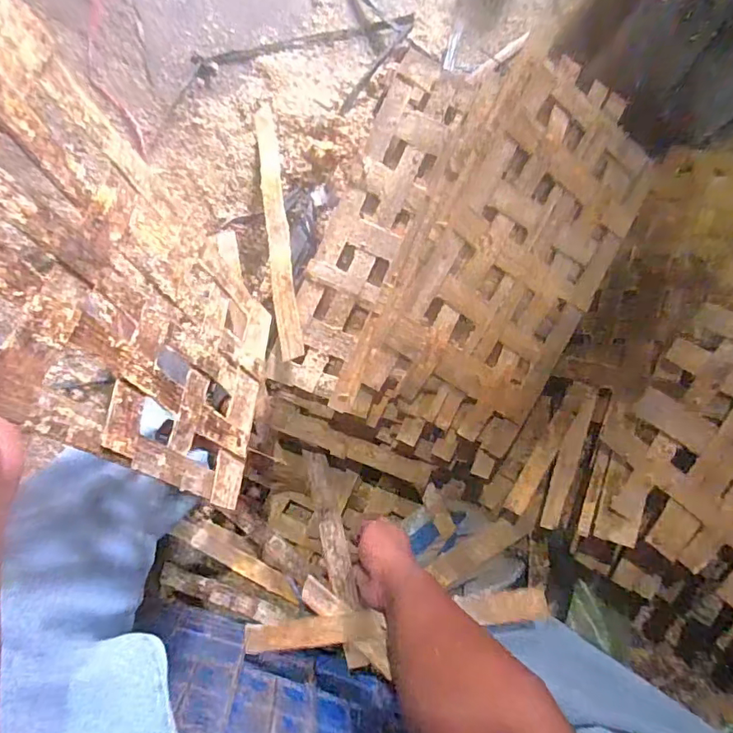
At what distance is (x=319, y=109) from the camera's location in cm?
76.6

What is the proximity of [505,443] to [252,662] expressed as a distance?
0.42 m

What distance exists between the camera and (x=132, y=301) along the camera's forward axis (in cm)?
39.4

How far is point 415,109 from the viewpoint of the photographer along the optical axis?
2.112ft

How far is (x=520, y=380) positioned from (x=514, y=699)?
37.3 cm

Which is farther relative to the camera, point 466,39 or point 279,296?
point 466,39

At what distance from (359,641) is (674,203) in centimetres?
73.2

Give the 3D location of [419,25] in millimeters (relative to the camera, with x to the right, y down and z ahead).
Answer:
(84, -542, 817)

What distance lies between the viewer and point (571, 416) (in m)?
0.69

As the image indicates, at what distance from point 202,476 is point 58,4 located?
0.74 metres

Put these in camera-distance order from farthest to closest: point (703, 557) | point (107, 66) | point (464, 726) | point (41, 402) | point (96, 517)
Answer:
point (107, 66), point (703, 557), point (96, 517), point (464, 726), point (41, 402)

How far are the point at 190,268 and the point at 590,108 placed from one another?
530 mm

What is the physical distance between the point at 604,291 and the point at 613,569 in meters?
0.38

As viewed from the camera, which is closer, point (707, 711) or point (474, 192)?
point (474, 192)

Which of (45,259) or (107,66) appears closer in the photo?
(45,259)

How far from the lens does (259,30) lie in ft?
2.56

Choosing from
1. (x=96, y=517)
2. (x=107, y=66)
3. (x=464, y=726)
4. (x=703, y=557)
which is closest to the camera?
(x=464, y=726)

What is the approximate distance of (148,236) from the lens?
16.08 inches

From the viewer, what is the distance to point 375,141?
2.102ft

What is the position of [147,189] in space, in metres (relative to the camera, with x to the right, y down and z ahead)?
(-0.174, -0.141, 0.408)

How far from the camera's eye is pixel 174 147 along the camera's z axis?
764 millimetres

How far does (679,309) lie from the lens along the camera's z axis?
67.6 cm

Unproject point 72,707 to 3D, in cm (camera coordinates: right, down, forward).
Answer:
(-19.1, 22.1, 33.3)
